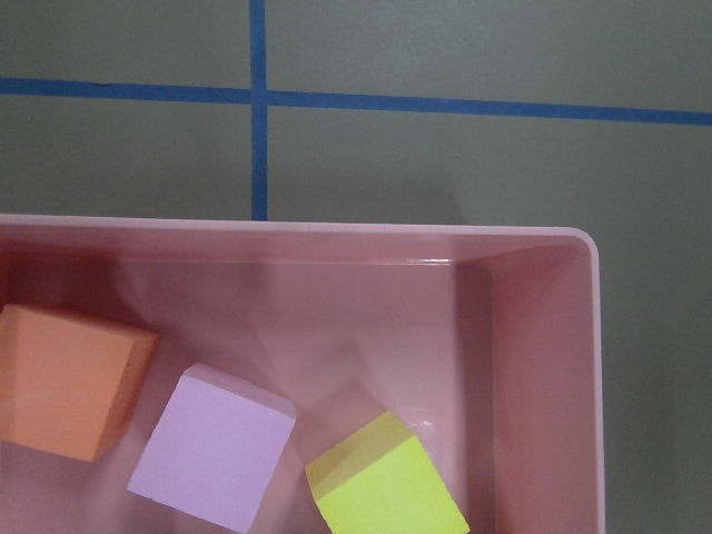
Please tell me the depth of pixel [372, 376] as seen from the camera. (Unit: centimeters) 32.8 centimeters.
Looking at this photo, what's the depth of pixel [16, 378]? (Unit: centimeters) 24.4 centimeters.
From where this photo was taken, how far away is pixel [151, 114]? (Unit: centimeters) 31.9 centimeters.
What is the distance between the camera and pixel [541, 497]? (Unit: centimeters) 29.2 centimeters.
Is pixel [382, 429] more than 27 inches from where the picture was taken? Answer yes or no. No.
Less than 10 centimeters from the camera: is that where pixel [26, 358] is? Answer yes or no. No.
